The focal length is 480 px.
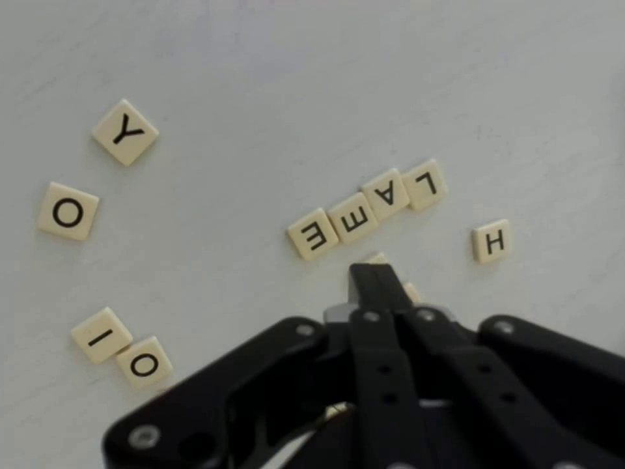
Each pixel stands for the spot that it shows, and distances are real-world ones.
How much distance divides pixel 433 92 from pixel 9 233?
188 mm

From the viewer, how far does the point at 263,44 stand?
0.193 m

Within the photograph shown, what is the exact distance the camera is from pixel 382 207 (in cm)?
22.2

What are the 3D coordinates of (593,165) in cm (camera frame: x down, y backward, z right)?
(-3.6, -25.7, 14.6)

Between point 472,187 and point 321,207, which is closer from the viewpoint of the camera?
point 321,207

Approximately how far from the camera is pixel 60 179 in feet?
0.593

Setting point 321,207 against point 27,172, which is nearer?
point 27,172

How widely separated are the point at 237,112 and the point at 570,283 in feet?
0.671

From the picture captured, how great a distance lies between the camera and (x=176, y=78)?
0.609ft

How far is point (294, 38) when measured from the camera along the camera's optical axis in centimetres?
19.6

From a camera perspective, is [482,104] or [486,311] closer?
[482,104]

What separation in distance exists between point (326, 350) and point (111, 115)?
123 mm

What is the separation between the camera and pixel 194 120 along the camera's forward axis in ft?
0.627

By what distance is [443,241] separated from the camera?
0.240m

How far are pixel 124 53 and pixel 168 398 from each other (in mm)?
138

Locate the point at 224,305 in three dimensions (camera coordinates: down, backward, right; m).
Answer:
(0.032, -0.213, -0.040)

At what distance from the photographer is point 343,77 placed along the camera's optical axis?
206mm

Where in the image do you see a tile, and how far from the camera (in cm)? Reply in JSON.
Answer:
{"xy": [386, 195], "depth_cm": 22.2}
